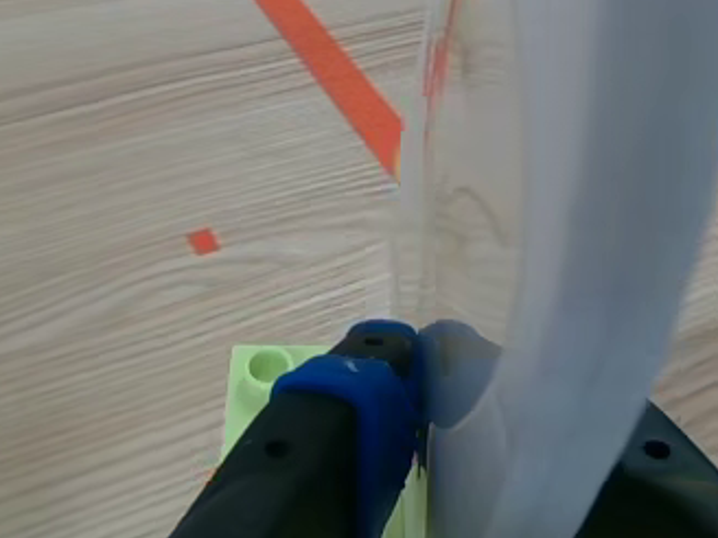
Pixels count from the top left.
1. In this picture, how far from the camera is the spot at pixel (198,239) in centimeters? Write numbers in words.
twenty-eight centimetres
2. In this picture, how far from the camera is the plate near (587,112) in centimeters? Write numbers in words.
six centimetres
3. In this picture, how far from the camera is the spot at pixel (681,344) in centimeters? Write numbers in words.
twenty-eight centimetres
